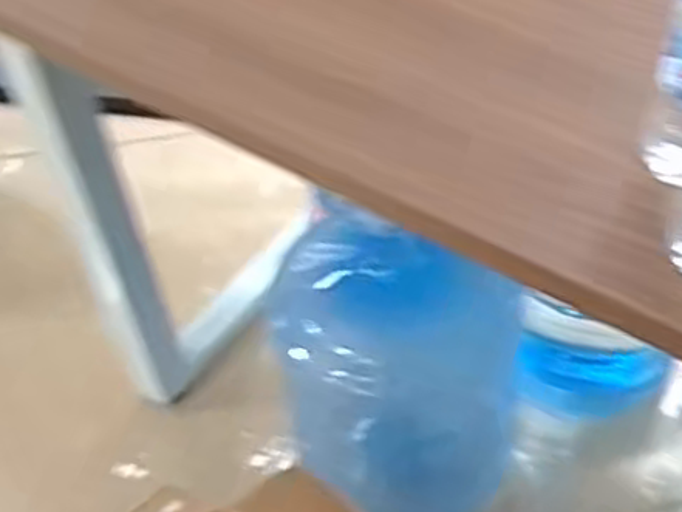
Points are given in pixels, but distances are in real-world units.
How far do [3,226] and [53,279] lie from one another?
0.124 m

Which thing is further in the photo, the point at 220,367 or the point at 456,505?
the point at 220,367

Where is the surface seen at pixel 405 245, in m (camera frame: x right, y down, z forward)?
(0.071, -0.012, 1.036)

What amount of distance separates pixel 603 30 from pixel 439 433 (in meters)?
0.515

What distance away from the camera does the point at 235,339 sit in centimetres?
137.4

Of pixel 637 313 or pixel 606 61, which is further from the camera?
pixel 606 61

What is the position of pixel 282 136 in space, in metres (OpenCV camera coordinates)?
(-0.035, -0.078, 0.668)

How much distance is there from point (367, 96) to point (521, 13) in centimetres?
12.9

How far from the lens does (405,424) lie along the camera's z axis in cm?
106.8

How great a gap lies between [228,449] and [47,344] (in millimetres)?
445

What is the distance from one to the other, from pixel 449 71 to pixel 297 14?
114 mm

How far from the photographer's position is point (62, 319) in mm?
1697

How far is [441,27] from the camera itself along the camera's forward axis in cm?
67.7

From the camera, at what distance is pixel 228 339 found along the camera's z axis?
136.4cm

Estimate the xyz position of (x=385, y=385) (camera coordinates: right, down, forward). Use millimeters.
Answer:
(53, 136, 1069)

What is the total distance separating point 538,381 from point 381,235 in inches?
14.54

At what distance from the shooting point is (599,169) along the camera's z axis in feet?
2.420

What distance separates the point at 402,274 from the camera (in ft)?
3.441

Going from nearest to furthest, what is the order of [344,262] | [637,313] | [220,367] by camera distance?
[637,313] → [344,262] → [220,367]

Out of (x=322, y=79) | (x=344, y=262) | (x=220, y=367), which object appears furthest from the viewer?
(x=220, y=367)

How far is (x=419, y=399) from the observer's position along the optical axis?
106.6 centimetres

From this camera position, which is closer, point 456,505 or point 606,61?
point 606,61

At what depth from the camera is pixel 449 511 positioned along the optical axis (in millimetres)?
1102
